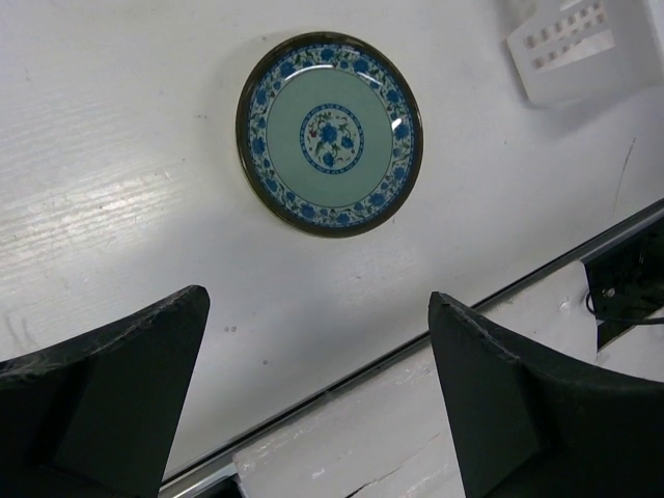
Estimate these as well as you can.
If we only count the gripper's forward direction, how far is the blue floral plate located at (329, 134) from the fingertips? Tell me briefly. Approx. 188 mm.
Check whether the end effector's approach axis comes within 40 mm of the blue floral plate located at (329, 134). No.
